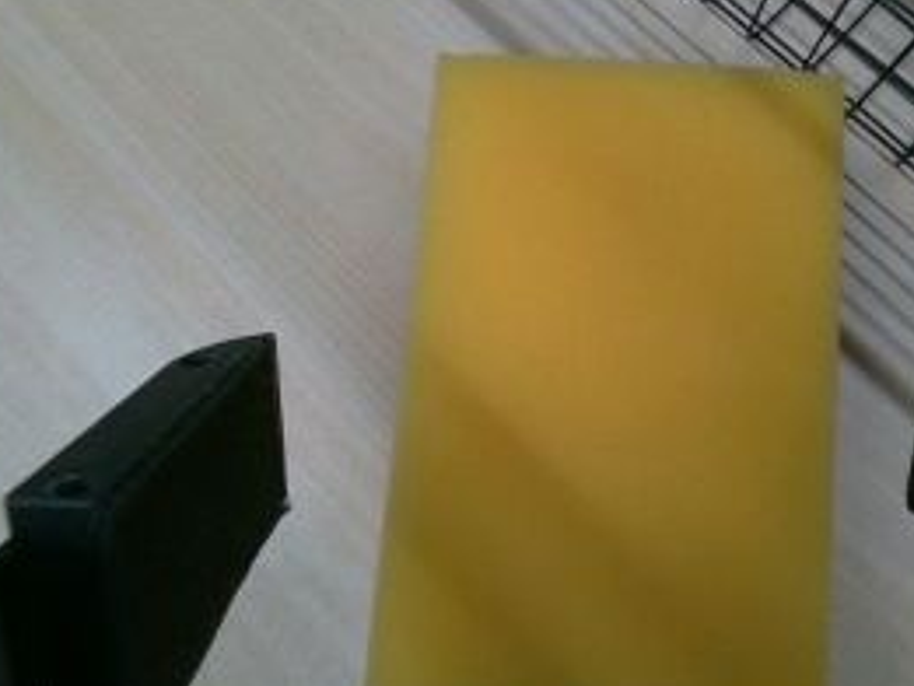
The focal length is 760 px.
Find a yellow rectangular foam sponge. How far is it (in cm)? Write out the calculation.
Position in the image: (607, 565)
Edge pixels: (408, 384), (831, 408)
Size in the image = √((831 − 408)² + (408 − 384)²) = 424 px
Real size ≈ 6.5 cm
Depth = focal length × real size / size in the image = 760 × 6.5 / 424 = 11.7 cm
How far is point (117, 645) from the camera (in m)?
0.062
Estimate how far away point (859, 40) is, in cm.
16.0
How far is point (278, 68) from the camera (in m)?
0.167
